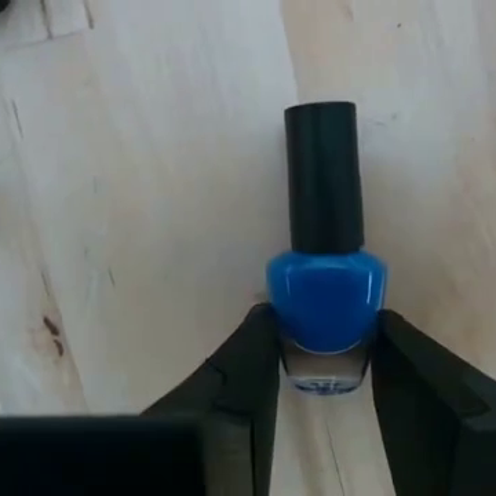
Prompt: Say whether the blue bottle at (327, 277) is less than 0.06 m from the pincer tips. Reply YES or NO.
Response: YES

